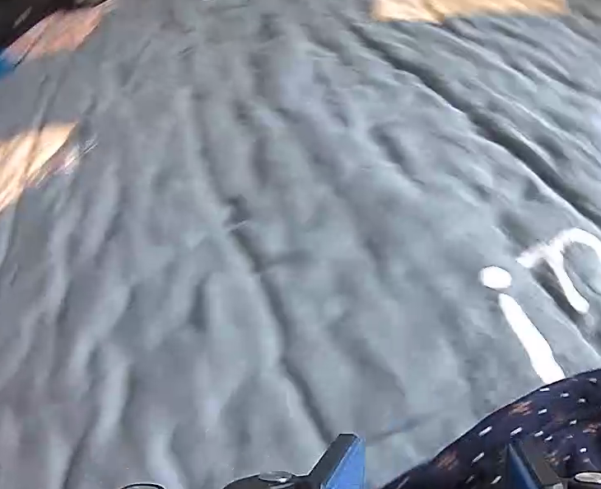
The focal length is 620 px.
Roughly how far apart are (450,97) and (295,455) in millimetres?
271

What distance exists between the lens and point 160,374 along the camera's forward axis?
27.1cm

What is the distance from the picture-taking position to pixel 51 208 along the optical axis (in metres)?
0.434

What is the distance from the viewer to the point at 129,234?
0.369 metres

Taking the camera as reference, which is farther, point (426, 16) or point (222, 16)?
point (222, 16)

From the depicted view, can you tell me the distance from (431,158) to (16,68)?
73.0cm

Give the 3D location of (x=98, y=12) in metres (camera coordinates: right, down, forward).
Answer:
(-0.340, -0.372, 0.914)

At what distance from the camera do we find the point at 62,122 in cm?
57.7

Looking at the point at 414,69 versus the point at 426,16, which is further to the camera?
the point at 426,16

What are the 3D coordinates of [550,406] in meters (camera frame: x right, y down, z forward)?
(0.072, 0.047, 0.164)

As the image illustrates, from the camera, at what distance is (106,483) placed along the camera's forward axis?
0.763 feet

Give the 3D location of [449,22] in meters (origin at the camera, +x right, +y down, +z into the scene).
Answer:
(0.123, -0.197, 0.508)

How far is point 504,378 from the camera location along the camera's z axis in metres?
0.222

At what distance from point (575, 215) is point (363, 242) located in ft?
0.349

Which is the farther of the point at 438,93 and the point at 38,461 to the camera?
the point at 438,93

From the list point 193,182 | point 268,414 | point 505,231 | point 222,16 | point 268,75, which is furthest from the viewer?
point 222,16

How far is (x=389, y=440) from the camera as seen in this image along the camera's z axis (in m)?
0.216

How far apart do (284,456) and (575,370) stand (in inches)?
4.57

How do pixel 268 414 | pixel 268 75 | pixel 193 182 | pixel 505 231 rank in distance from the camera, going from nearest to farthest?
pixel 268 414 → pixel 505 231 → pixel 193 182 → pixel 268 75

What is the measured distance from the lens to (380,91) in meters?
0.430

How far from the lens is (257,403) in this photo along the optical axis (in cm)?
24.5

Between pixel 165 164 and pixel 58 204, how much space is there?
3.48 inches

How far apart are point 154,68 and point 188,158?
23.0 cm
